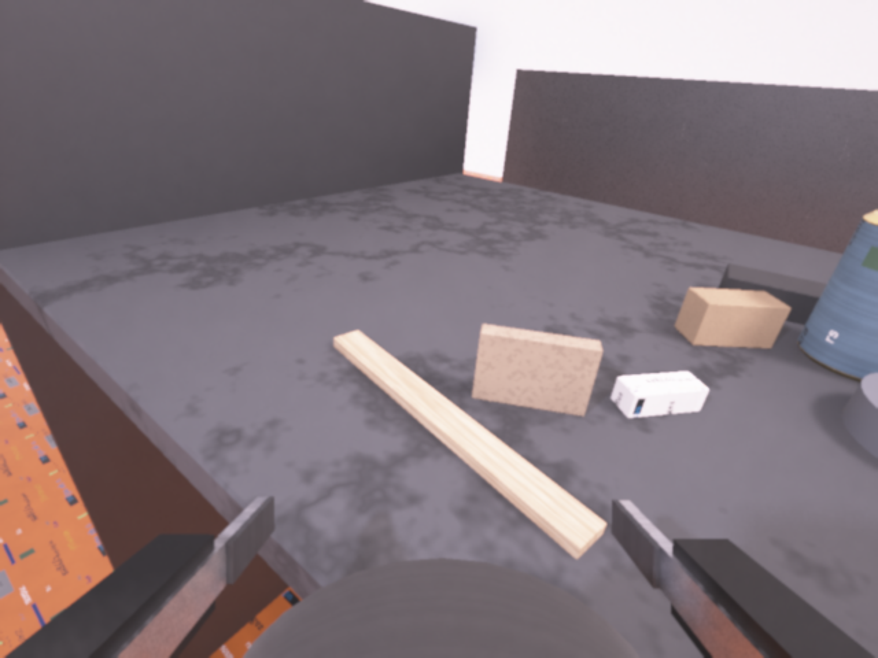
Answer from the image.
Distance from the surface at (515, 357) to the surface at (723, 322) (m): 0.20
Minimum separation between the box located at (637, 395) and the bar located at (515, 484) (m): 0.08
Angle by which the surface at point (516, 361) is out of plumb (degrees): 0
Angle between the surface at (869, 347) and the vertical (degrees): 0
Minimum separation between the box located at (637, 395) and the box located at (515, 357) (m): 0.02
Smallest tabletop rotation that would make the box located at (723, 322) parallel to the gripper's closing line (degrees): 2
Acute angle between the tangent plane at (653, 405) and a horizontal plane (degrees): 90
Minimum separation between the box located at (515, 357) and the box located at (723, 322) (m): 0.14
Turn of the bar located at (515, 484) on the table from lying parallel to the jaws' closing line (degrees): 49
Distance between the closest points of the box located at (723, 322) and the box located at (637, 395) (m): 0.08
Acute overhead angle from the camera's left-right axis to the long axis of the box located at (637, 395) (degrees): 12
